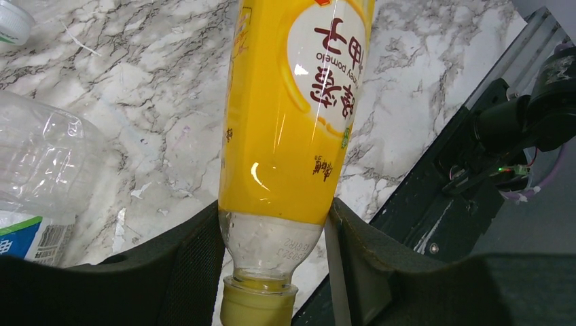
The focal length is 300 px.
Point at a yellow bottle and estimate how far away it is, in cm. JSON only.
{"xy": [303, 37], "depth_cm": 10.6}
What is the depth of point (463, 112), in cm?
40.2
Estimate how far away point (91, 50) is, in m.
0.253
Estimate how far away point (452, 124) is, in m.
0.391
